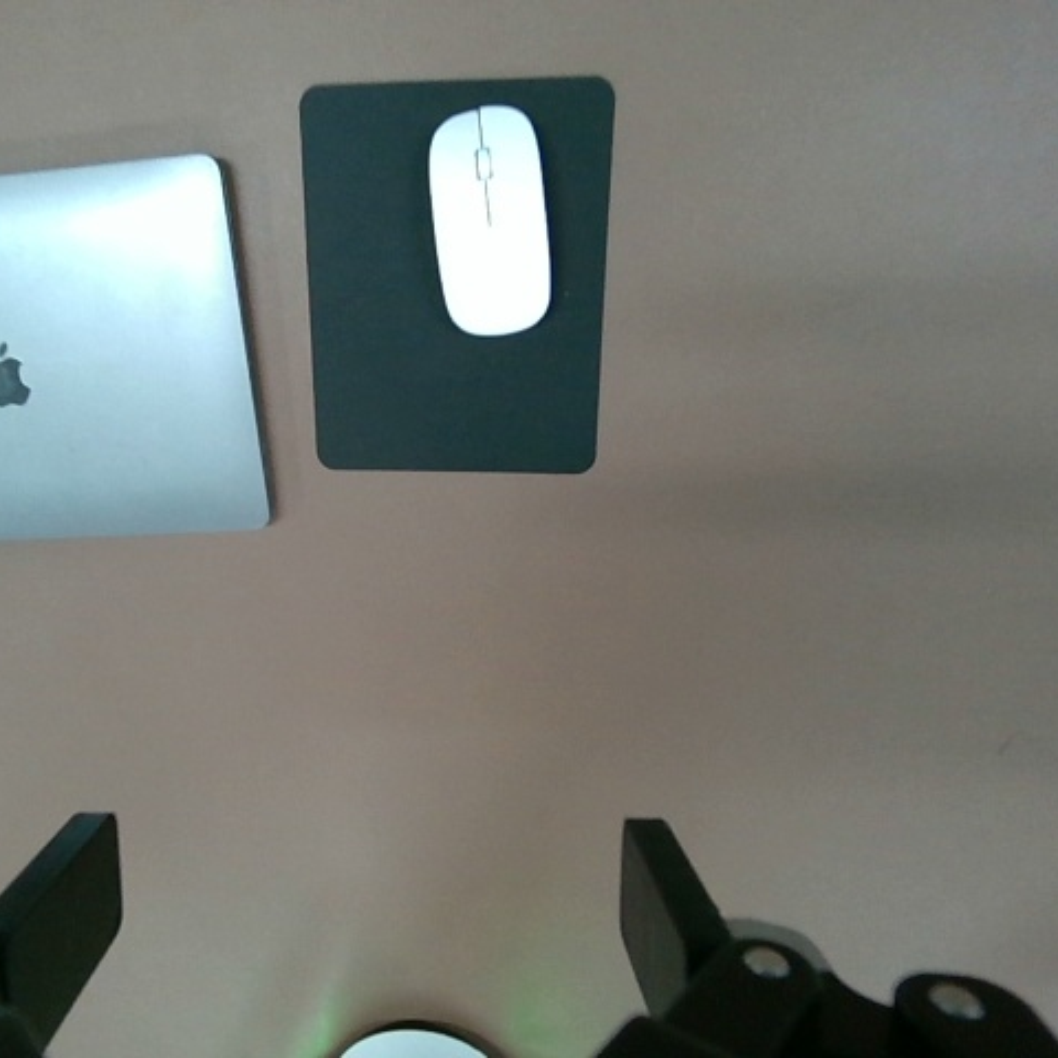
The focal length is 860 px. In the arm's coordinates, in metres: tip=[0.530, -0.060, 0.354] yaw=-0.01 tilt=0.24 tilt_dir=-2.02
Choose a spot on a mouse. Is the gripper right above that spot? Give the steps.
Mouse: at (483, 166)
Spot straight below the gripper: (467, 459)
Offset right in the image ≈ 0.010 m
Offset up in the image ≈ 0.158 m
Image right, in the arm's axes = (cos(yaw), sin(yaw)) = (cos(-0.01), sin(-0.01)) = (1.000, -0.010)
Image up, in the arm's axes = (-sin(yaw), cos(yaw)) = (0.010, 1.000)
Move = offset right × image right + offset up × image up = 0.010 × (1.000, -0.010) + 0.158 × (0.010, 1.000) = (0.012, 0.158) m
Goal = tip + move = (0.530, -0.060) + (0.012, 0.158) = (0.542, 0.098) m
Length of the move = √(0.012² + 0.158²) = 0.158 m
Lined up (within 0.02 m)? 0.158 ≥ 0.02, so no
